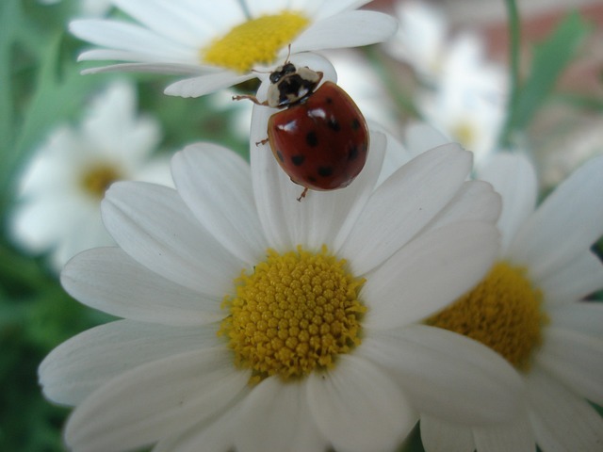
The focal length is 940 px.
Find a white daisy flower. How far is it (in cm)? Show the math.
Position in the image: (281, 309)
Edges: (43, 362), (492, 260)
Size in pixels = √((492 − 43)² + (362 − 260)²) = 460 px
Physical size ≈ 2.7 cm
Depth = focal length × physical size ÷ size in pixels = 940 × 2.7 ÷ 460 = 5.5 cm
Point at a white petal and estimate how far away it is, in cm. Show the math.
Position in the image: (113, 356)
Edges: (40, 379), (215, 328)
Size in pixels = √((215 − 40)² + (379 − 328)²) = 182 px
Physical size ≈ 1.0 cm
Depth = focal length × physical size ÷ size in pixels = 940 × 1.0 ÷ 182 = 5.2 cm
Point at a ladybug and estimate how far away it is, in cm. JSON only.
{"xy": [314, 129], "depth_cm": 5.6}
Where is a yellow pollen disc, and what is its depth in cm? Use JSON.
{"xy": [294, 314], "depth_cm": 5.7}
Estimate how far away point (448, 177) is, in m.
0.052
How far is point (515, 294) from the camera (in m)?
0.061
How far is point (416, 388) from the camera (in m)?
0.049
